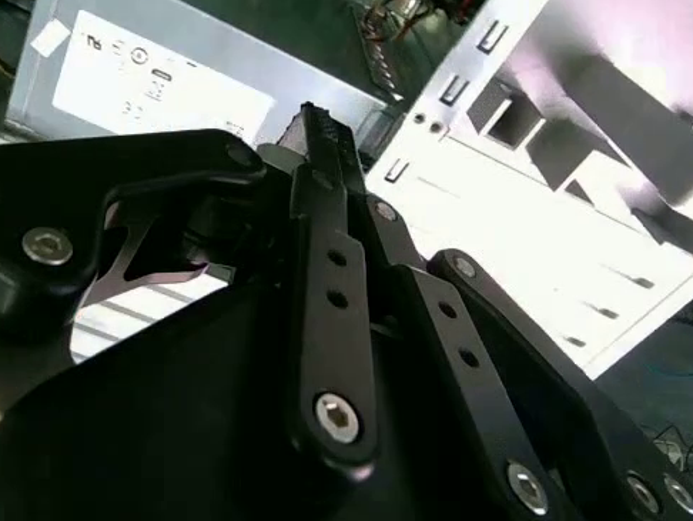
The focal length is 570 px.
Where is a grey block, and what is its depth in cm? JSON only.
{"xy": [688, 170], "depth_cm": 25.3}
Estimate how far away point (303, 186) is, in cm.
11.8
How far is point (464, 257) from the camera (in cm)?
12.6
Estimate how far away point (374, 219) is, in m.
0.123
